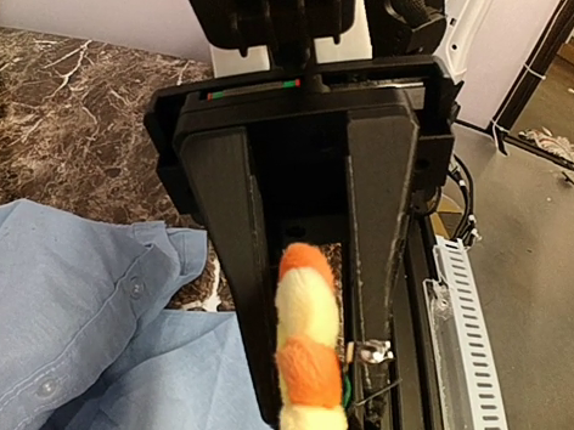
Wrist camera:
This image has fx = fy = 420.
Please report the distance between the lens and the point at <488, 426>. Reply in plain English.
It's about 29.7cm away.
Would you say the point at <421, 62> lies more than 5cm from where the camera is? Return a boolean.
true
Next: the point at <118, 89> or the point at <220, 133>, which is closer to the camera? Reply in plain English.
The point at <220, 133> is nearer.
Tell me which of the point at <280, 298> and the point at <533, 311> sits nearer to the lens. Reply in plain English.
The point at <280, 298> is closer.
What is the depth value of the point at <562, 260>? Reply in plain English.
Roughly 50.1cm.
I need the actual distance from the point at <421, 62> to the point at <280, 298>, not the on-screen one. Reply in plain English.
Roughly 8.8cm.
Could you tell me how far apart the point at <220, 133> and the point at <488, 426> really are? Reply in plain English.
That's roughly 33.4cm.
